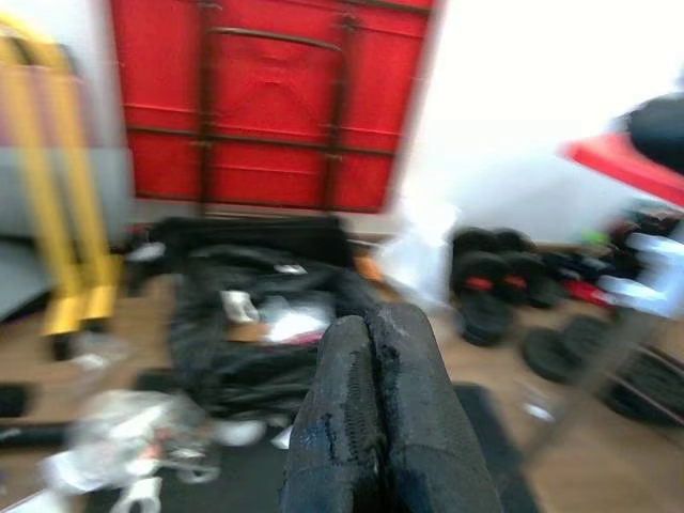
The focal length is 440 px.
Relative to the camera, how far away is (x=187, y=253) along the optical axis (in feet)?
3.43

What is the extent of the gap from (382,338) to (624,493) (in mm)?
1245

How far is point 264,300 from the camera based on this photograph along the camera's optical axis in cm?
108.7

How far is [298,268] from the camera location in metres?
1.16

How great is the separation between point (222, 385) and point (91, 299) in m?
0.52

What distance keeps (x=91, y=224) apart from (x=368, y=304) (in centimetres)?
71.7

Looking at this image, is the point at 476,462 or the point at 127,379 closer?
the point at 476,462

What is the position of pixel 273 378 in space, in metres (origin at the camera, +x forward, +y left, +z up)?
(0.938, 0.163, -0.264)

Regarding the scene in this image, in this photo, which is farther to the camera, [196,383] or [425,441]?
[196,383]

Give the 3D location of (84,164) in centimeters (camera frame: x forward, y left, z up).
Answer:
(99.9, 61.3, 21.7)

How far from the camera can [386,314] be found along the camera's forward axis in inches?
3.48

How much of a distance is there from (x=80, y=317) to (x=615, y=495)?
136.1cm

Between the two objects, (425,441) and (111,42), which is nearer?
(425,441)

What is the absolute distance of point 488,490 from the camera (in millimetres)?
62

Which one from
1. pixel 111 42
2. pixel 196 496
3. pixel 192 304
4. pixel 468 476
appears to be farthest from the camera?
pixel 111 42

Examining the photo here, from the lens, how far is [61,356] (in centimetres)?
102.7

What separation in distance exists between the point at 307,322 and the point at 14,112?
0.77 metres

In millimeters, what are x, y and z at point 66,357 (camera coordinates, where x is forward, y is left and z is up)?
(1033, 678, -241)

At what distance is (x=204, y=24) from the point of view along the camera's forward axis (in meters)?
1.06

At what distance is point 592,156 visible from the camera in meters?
0.79

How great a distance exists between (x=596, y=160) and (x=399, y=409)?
0.86m

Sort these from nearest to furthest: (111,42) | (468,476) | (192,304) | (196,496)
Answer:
(468,476)
(196,496)
(192,304)
(111,42)

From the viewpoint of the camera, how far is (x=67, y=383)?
0.98m
